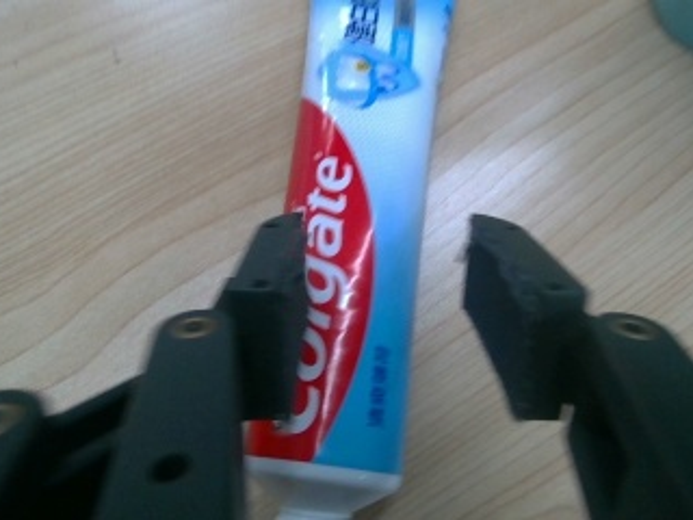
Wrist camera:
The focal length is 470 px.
### whether the tube at pixel (364, 176) is farther from the viewer than point (102, 161)
Format: JSON
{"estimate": false}

### whether point (96, 150) is farther from the viewer than point (419, 466)
Format: JSON
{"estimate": true}

### whether point (432, 256) is farther from the viewer than point (328, 486)
Format: JSON
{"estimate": true}

### depth of point (35, 382)
In metres, please. Format: JSON
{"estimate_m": 0.135}

### Let me know the depth of point (460, 469). In metres, please. Format: JSON
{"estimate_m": 0.129}

